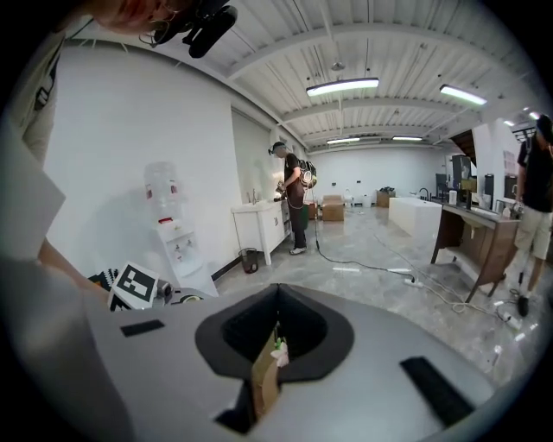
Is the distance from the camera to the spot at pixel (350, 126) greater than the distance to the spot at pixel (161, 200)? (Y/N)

Y

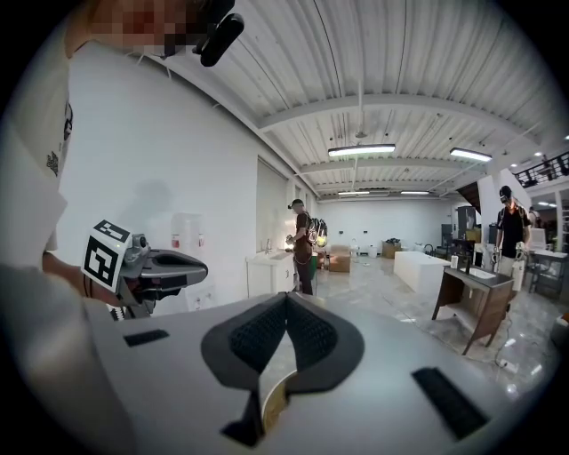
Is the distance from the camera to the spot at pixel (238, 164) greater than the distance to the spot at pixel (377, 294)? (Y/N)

N

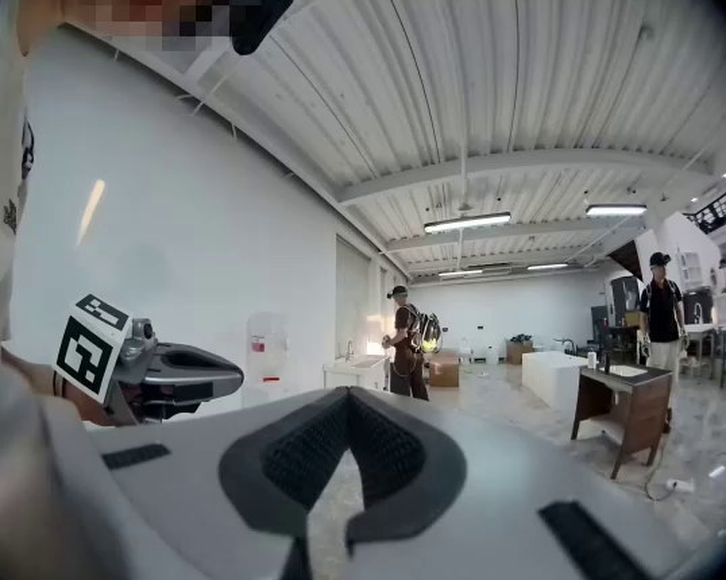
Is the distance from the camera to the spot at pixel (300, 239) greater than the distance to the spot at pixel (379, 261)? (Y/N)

N

